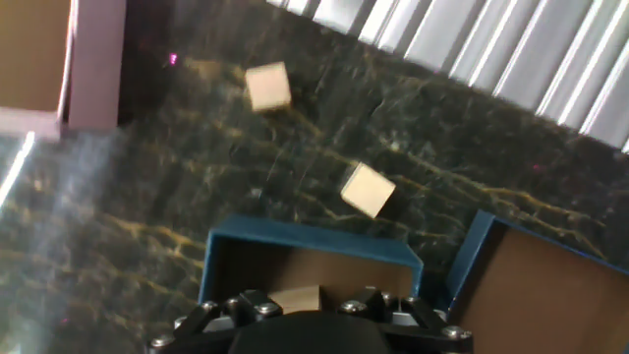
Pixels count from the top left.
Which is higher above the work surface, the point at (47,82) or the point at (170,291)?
point at (47,82)

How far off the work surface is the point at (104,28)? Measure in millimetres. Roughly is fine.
33

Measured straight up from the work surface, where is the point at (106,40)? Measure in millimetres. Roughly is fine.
28

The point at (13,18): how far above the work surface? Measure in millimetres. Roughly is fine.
69

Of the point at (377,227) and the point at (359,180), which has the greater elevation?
point at (359,180)

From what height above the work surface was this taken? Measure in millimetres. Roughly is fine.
363

